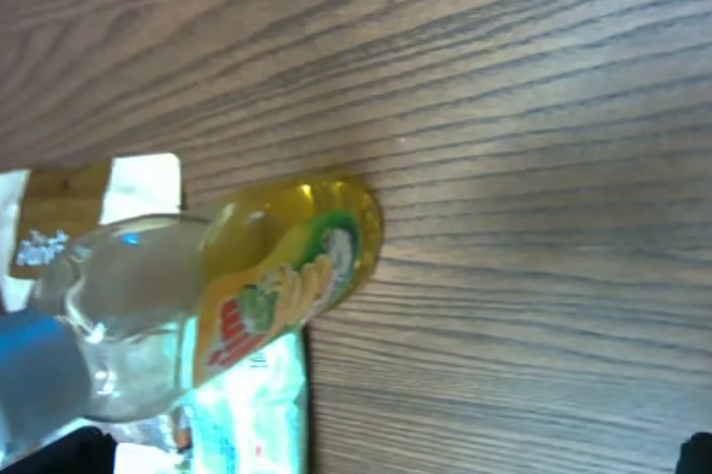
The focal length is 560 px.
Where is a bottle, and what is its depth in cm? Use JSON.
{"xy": [176, 290], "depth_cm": 15.3}
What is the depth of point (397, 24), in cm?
22.2
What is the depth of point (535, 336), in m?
0.23
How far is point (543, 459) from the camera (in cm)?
24.6
